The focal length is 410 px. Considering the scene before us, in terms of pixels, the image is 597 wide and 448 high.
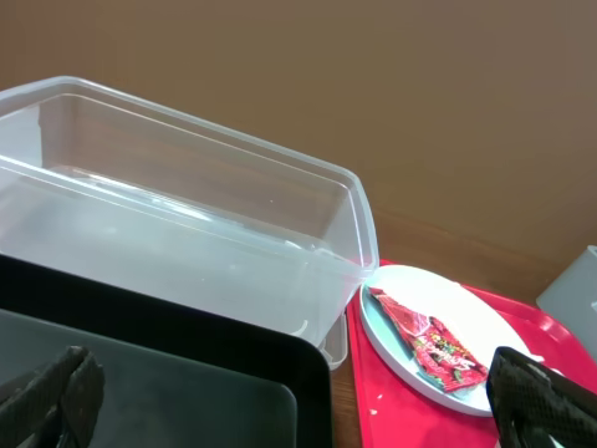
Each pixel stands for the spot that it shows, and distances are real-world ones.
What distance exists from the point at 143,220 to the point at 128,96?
0.200 meters

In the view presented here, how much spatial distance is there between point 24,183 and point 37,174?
14mm

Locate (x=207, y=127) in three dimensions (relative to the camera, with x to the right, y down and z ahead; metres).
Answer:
(-0.093, -0.098, 0.410)

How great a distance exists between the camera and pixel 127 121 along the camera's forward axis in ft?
1.334

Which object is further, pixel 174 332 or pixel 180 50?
pixel 180 50

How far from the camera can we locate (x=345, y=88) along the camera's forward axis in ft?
1.840

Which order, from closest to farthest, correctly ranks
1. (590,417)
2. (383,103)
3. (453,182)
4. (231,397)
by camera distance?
(590,417) < (231,397) < (383,103) < (453,182)

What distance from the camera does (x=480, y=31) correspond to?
1.729 ft

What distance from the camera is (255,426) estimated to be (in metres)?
0.263

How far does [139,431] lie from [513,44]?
23.80 inches

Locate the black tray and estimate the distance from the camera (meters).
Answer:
[122, 362], 0.268 meters

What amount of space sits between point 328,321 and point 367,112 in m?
0.363

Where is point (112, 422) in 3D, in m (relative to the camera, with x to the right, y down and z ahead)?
(-0.109, 0.116, 0.233)

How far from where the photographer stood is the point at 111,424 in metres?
0.232

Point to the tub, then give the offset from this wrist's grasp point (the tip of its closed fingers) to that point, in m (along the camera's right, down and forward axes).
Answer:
(147, 187), offset (-0.163, -0.074, 0.343)

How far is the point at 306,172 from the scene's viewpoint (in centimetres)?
42.6

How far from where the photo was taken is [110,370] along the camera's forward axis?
10.28 inches

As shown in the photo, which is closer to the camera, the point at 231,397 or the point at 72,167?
the point at 231,397

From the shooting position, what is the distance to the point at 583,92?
571 mm
